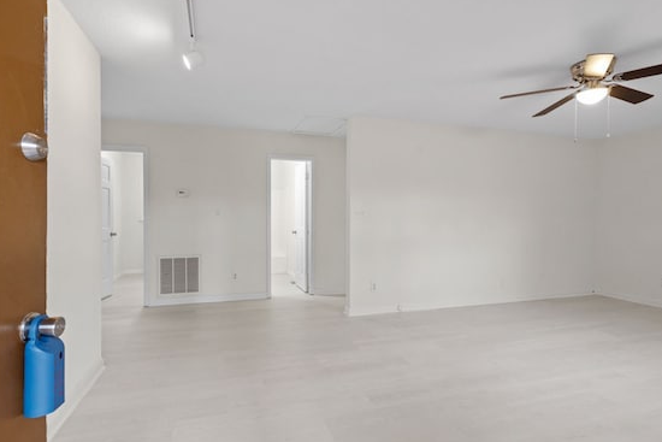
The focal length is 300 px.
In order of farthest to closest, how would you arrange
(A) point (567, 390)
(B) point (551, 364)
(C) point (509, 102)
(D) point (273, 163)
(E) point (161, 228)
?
1. (D) point (273, 163)
2. (E) point (161, 228)
3. (C) point (509, 102)
4. (B) point (551, 364)
5. (A) point (567, 390)

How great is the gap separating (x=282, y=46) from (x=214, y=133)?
251 cm

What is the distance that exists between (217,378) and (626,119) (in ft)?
18.9

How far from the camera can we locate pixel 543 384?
2.38 metres

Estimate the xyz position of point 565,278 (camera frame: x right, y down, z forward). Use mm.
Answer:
(3808, 951, 5200)

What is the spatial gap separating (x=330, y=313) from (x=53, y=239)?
305cm

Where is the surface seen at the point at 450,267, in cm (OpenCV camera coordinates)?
(171, 68, 449)

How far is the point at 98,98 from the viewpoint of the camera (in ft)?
7.54

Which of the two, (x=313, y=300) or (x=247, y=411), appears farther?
(x=313, y=300)

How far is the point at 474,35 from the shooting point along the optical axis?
88.0 inches

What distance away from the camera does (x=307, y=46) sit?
231 cm

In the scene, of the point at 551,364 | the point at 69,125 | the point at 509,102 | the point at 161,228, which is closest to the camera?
the point at 69,125

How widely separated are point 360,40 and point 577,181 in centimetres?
491

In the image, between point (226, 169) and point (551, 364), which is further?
point (226, 169)

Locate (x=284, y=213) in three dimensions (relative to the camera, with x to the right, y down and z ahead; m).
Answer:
(-1.25, -0.18, 7.88)

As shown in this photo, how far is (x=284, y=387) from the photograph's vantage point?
7.26 ft

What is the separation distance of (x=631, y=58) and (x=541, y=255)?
3.21 m

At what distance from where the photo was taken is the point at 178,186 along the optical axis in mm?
4266

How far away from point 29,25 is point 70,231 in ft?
5.65

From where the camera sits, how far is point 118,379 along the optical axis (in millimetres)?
2214

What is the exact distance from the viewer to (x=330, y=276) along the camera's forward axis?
503 cm

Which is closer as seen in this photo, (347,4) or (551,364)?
(347,4)

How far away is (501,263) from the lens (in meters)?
4.77
